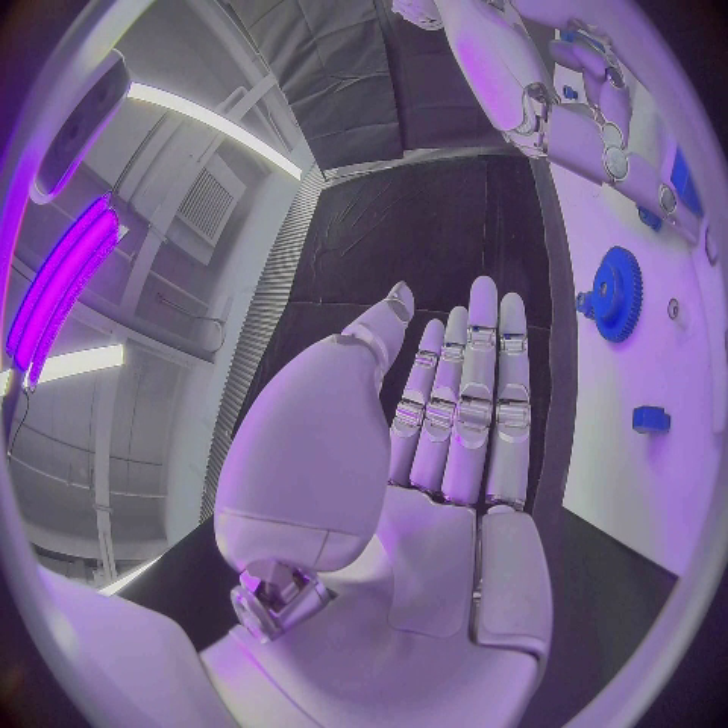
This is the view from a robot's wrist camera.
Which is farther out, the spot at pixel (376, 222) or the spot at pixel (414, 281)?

the spot at pixel (376, 222)

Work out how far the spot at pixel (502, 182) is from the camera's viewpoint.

26.3 in

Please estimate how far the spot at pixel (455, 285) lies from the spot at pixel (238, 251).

70.9 in

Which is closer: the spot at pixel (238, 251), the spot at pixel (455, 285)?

the spot at pixel (455, 285)

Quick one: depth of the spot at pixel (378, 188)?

39.4 in

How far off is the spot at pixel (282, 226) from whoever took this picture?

57.2 in

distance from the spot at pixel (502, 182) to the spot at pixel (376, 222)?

25.1 in

